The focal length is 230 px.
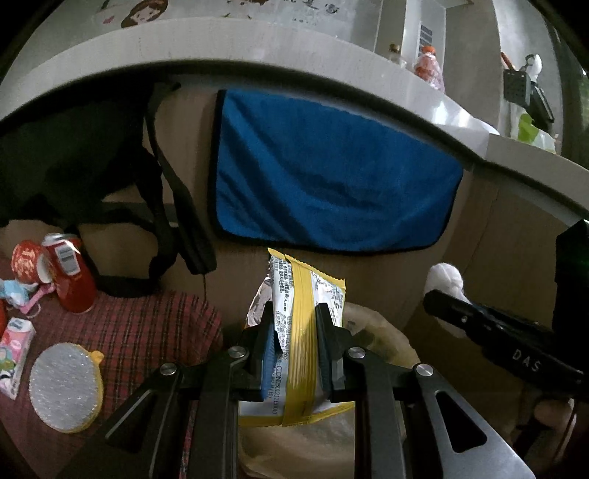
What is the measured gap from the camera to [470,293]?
0.985 feet

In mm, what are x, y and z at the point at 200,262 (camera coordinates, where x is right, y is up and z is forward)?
(-90, -13, 202)

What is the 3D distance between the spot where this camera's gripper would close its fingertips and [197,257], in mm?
118

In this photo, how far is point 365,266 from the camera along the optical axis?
1.079ft

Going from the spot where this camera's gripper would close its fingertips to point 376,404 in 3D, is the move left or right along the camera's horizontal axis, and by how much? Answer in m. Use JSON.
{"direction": "right", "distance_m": 0.024}

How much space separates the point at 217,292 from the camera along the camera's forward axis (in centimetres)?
29.5

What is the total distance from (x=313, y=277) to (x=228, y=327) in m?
0.249

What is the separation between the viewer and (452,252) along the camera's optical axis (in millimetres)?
348

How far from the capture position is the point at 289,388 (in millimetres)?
86

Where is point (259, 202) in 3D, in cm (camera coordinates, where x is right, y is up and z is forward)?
(-3.8, 4.8, 23.6)

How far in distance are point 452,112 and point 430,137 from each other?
0.182 ft

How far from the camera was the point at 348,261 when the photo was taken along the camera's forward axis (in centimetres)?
31.6

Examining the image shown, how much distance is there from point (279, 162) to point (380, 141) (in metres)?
0.123

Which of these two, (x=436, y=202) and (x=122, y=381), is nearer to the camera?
(x=122, y=381)

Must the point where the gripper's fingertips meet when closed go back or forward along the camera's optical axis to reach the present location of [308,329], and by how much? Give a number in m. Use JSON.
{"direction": "back", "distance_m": 0.028}

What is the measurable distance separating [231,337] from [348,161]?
0.304 m

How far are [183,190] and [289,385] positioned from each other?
17.8 centimetres

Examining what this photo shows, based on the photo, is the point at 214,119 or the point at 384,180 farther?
the point at 384,180

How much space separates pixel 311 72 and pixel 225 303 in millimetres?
305

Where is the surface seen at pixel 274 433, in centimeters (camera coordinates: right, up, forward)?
(-1.8, -15.7, 14.4)

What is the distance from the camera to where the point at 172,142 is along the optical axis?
7.63 inches

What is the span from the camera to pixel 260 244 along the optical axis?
0.880 ft

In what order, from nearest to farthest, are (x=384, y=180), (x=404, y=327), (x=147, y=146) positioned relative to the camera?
(x=147, y=146) < (x=384, y=180) < (x=404, y=327)

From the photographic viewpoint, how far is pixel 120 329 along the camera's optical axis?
7.71 inches

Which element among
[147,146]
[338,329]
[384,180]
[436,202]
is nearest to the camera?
[338,329]

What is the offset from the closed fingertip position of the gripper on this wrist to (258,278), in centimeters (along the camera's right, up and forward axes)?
(-4.8, -0.6, 16.8)

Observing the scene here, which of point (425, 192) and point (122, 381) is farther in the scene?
point (425, 192)
